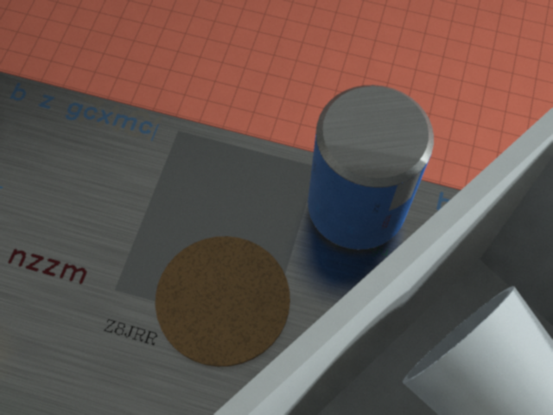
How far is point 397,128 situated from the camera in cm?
47.0

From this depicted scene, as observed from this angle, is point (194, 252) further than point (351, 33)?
No

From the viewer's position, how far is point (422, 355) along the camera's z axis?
0.52 m

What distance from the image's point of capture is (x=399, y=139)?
1.532ft

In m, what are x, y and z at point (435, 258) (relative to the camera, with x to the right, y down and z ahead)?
(0.075, 0.024, 0.357)

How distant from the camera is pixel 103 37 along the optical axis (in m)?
1.76

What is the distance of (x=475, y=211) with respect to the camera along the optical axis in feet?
1.12

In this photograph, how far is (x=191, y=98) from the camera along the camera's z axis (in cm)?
169.6

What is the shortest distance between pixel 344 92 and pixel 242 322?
0.17 m

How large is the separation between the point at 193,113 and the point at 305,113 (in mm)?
248

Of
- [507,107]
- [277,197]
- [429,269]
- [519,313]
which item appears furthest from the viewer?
[507,107]

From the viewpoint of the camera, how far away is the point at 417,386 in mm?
355

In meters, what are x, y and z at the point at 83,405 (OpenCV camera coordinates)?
(-0.129, 0.133, 0.504)

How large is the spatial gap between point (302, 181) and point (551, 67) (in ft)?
4.44

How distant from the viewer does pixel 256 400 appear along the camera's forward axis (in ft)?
0.95

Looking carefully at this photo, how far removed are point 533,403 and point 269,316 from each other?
0.23m

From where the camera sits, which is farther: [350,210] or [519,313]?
[350,210]

